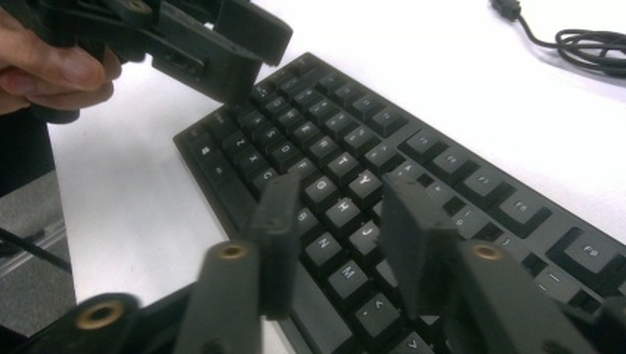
lens-to-point [232, 247] distance:
7.1 cm
distant one of point [67, 202], point [442, 170]:
point [67, 202]
3D distance between point [588, 30] and point [349, 213]:
21.6 cm
point-to-point distance point [446, 307]–point [67, 202]:
27.3 cm
point [142, 263] camera distance:
19.3 cm
point [442, 170] to point [142, 263] dist:
18.0 cm
depth to point [349, 213]:
15.9 cm
